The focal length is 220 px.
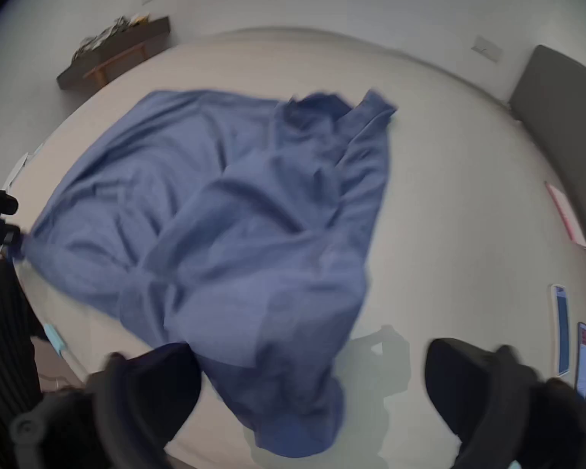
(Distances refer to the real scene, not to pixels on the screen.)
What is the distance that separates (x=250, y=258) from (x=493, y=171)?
1.485ft

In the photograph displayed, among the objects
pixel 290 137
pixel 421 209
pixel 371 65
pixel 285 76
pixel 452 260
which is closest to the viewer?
pixel 452 260

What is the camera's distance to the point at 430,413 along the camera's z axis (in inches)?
4.66

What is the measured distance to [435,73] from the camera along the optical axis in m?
0.591

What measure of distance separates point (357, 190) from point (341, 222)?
48 mm

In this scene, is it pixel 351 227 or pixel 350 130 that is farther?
pixel 350 130

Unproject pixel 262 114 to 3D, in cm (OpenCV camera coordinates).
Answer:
(-5.0, -18.6, 30.4)

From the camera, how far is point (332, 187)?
0.228 metres

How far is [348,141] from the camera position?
27.1 cm

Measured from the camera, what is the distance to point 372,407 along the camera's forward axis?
0.420ft

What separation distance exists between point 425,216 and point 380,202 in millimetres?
58

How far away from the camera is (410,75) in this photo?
19.75 inches

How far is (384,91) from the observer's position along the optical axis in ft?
1.275

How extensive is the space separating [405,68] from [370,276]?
0.781 meters

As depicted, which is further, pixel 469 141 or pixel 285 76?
pixel 285 76

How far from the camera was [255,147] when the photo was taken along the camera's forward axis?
0.267 m

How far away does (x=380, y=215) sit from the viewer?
21.6 centimetres

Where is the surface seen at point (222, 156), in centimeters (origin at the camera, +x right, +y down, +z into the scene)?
(-9.3, -10.2, 26.5)

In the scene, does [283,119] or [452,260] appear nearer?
[452,260]

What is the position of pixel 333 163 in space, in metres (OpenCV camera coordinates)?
(0.048, -0.087, 0.252)

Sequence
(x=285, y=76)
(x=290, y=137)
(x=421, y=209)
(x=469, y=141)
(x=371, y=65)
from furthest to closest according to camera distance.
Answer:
(x=371, y=65) → (x=285, y=76) → (x=469, y=141) → (x=290, y=137) → (x=421, y=209)

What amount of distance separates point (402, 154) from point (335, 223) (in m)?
0.164

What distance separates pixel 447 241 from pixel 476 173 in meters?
0.191
